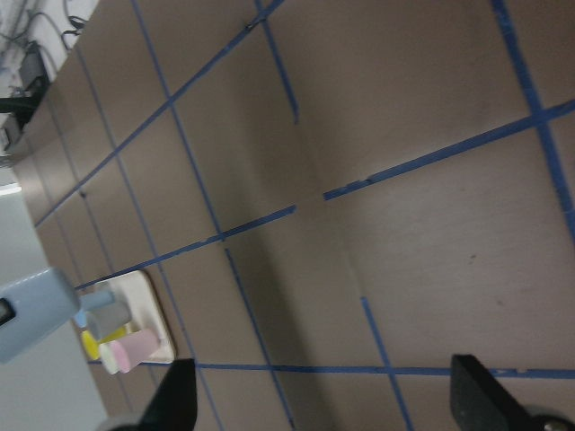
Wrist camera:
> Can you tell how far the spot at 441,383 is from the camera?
Roughly 49.4 centimetres
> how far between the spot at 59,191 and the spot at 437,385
Roughly 105.1 centimetres
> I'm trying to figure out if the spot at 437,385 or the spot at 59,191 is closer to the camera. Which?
The spot at 437,385
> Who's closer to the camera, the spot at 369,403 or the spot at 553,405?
The spot at 553,405
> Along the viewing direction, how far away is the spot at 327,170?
Roughly 51.7 centimetres
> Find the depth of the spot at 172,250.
Roughly 82.3 centimetres
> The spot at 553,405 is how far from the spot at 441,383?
Roughly 11.7 centimetres
